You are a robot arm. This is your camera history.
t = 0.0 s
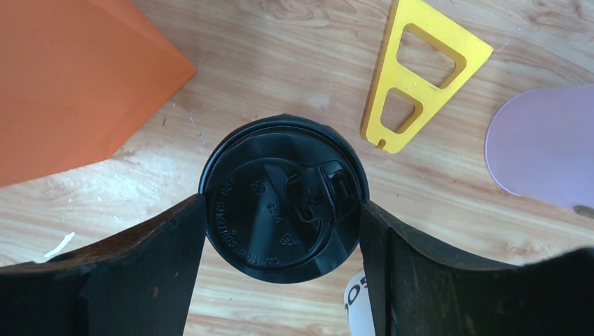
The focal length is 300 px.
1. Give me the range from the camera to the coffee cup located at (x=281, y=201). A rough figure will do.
6 in
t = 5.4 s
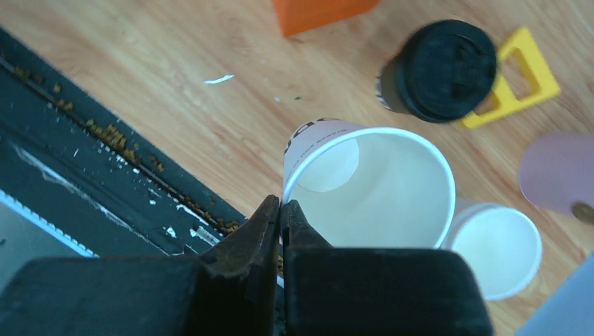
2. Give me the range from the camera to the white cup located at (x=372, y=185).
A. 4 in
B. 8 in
B.
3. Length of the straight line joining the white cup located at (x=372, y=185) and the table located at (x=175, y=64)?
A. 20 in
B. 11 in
B.
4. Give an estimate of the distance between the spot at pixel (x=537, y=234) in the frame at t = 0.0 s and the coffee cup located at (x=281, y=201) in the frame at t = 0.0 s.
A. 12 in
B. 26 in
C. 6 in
A.
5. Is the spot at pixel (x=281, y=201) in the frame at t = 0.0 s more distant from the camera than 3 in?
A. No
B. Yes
B.
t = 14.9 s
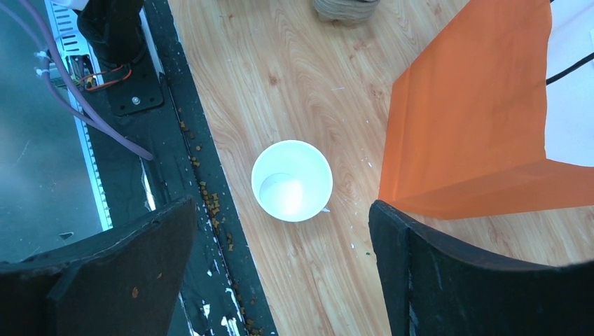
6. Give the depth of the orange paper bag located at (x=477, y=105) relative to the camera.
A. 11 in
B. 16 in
A.
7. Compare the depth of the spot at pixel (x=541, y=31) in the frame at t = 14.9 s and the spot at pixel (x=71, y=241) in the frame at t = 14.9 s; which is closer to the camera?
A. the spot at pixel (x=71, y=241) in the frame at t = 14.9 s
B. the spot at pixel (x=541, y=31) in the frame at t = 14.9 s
B.
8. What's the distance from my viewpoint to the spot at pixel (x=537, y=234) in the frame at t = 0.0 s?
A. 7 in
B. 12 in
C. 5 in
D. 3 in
B.
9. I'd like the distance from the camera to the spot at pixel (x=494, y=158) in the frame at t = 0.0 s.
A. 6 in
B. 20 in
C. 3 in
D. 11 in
D.
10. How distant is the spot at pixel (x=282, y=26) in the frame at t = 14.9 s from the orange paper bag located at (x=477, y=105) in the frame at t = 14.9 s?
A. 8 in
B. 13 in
B.
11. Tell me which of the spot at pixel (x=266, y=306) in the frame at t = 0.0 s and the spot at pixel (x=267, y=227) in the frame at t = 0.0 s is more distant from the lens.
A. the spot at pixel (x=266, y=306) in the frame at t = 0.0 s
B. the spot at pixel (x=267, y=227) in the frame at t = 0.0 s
A.
